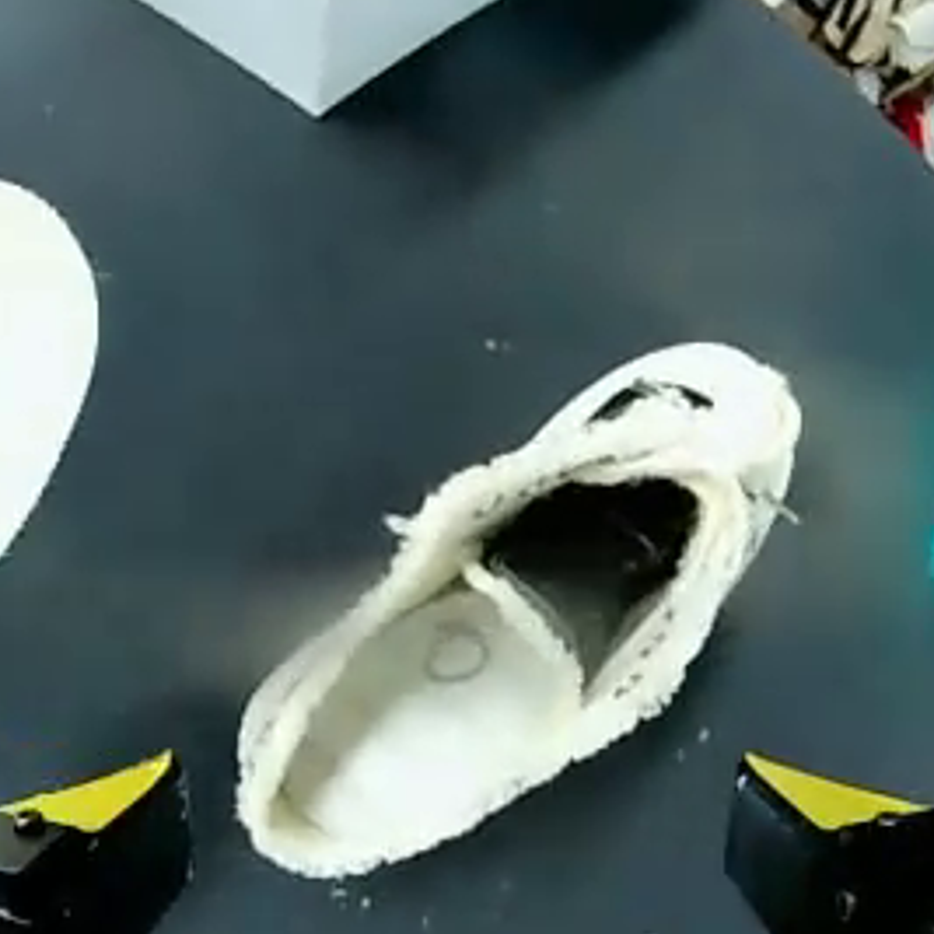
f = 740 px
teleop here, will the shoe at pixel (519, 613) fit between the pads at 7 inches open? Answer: Yes
